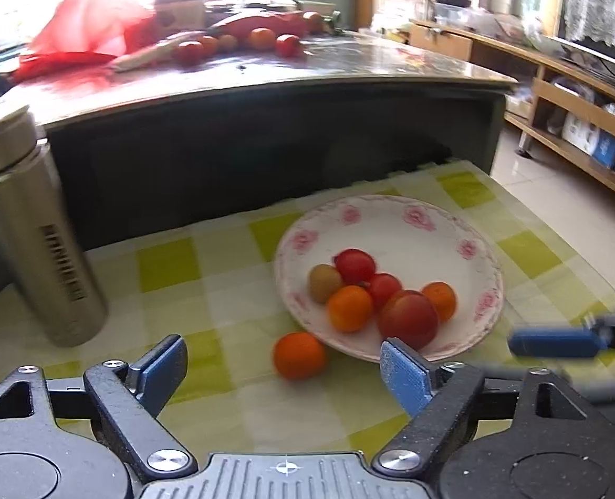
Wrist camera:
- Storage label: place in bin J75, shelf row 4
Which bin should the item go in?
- Bin J75
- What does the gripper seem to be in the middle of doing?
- It seems to be reaching toward the round produce on and beside the plate, perhaps to pick up a piece.
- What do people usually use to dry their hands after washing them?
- A towel
- If I'm looking through this camera, how far away is the red bag at (x=88, y=25) in cm? Round it.
- It's roughly 45 centimetres from the lens.
- what's the real distance the red bag at (x=88, y=25) to the steel flask at (x=25, y=235)
Give it in cm. Round it.
- Approximately 44 centimetres.
- Which is closer to where the photo was taken from, the spot at (x=408, y=319) or pixel (x=106, y=89)?
- Going with the spot at (x=408, y=319).
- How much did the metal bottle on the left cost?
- The photo can't tell me what the bottle cost.
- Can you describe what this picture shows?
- A gripper with blue-padded fingers faces a table with a green checked cloth, where a metal bottle stands near a floral-rimmed plate of round red, orange and brownish produce, with a darker, higher table behind.
